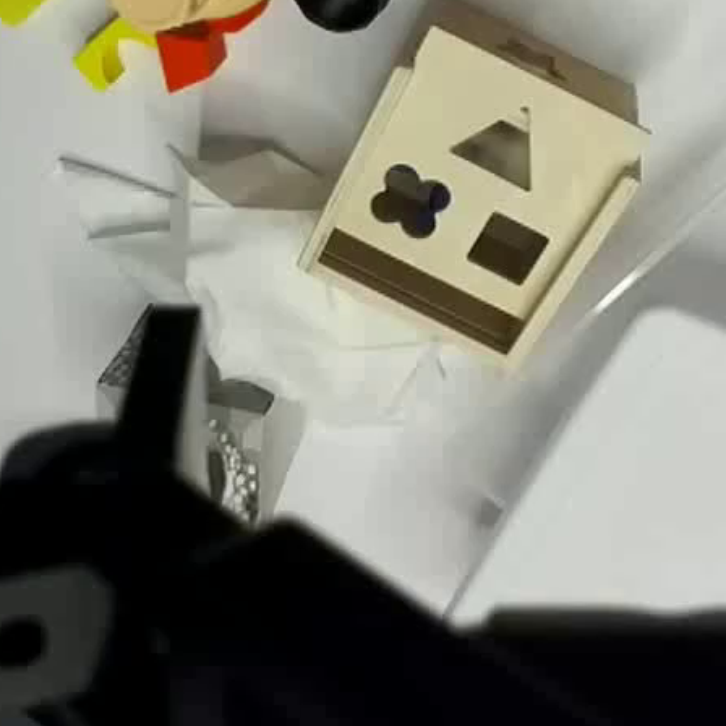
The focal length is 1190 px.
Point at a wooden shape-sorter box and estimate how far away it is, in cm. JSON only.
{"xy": [491, 174], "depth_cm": 64.7}
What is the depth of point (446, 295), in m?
0.68
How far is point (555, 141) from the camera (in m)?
0.63
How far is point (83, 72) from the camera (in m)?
0.80
